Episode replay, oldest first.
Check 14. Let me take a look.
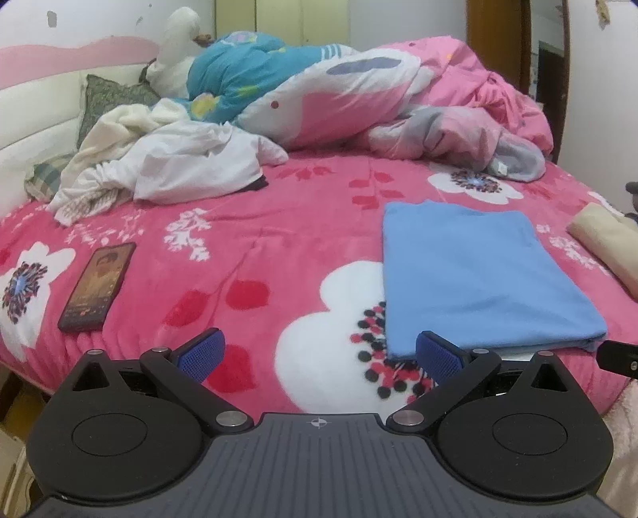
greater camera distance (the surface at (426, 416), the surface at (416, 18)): The surface at (416, 18).
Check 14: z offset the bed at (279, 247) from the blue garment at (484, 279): 9 cm.
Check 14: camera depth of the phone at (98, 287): 28 cm.
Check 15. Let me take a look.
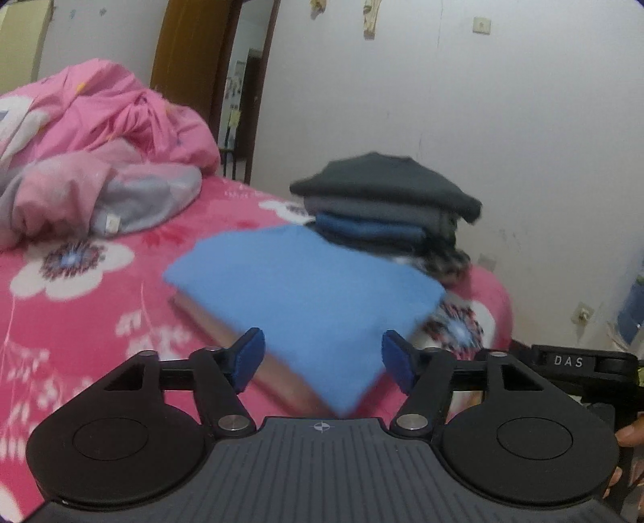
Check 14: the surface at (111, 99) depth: 76 cm.
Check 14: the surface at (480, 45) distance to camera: 166 cm.
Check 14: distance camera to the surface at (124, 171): 50 cm.
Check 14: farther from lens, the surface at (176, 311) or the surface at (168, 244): The surface at (168, 244).
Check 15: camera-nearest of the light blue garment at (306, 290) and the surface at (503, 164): The light blue garment at (306, 290).
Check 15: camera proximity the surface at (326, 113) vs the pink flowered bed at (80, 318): The pink flowered bed at (80, 318).
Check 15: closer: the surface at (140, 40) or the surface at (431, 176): The surface at (431, 176).
